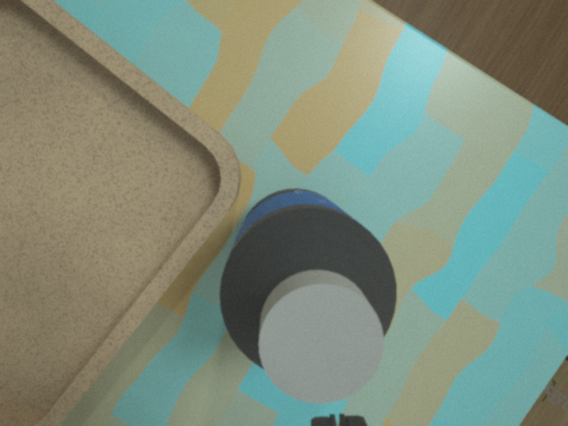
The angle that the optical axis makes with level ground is 83 deg.
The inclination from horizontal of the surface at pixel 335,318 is 0 deg.
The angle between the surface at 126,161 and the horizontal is 0 deg.
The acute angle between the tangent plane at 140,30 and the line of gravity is 90 deg.
